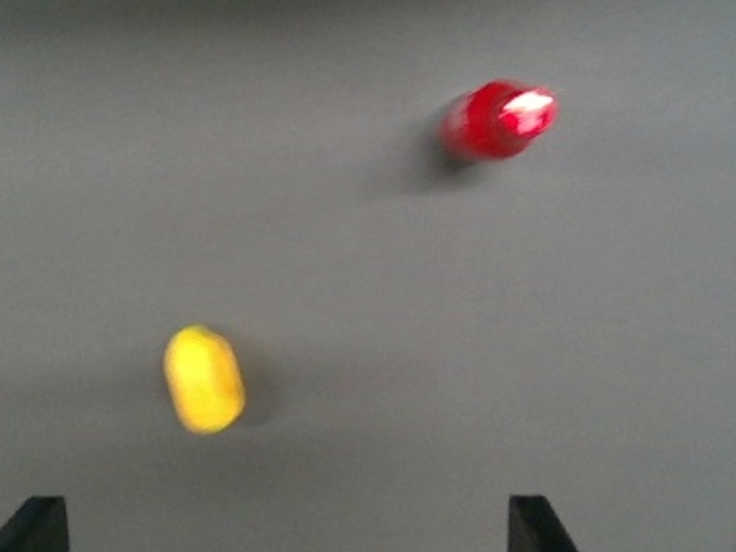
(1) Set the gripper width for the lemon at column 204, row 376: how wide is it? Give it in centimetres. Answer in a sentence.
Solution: The lemon at column 204, row 376 measures 5.7 centimeters across.
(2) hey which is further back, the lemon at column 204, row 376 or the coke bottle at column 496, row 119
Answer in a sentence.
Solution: Of the two, the lemon at column 204, row 376 and the coke bottle at column 496, row 119, the farther is the lemon.
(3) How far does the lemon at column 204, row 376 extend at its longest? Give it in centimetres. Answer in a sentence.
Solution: The real-world length of the lemon at column 204, row 376 comes to approximately 8.4 centimeters.
